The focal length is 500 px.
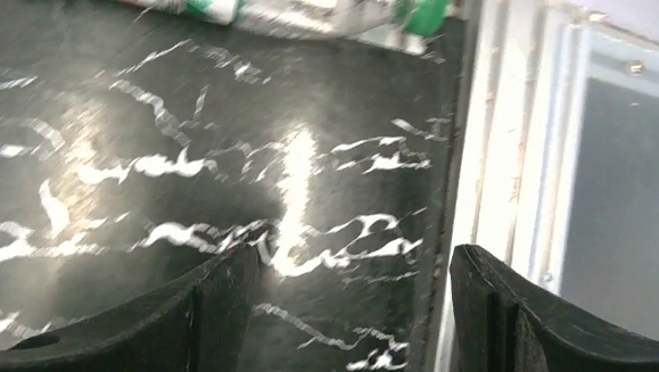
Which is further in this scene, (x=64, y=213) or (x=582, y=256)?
(x=582, y=256)

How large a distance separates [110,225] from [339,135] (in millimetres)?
121

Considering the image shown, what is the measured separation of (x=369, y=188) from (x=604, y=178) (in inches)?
7.09

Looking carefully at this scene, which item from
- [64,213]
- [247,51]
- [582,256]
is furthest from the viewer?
[582,256]

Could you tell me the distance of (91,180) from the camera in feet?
0.777

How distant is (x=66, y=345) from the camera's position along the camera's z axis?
7.5cm

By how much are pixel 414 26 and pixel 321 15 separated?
0.050 meters

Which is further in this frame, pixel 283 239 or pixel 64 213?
pixel 283 239

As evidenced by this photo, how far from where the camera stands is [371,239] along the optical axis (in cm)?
27.9

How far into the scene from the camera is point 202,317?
106 millimetres

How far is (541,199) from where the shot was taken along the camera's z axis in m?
0.315

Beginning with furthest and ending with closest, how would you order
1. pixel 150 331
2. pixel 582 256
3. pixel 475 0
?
pixel 582 256 > pixel 475 0 > pixel 150 331

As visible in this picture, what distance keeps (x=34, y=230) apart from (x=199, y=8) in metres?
0.122

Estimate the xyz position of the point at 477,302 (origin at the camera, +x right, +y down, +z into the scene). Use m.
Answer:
(0.036, 0.028, 0.115)

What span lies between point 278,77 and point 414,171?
9.3 cm

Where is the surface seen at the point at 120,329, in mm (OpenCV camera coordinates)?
(-34, 24, 84)

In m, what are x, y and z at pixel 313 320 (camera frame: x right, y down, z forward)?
(-0.008, 0.073, 0.270)

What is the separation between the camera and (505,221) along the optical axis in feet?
1.014

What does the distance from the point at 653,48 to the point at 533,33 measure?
0.109 metres

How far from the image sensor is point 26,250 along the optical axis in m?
0.230

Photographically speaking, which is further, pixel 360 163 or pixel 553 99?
pixel 553 99

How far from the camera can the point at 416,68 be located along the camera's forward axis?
285 millimetres

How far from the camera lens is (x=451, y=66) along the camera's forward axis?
0.966 ft
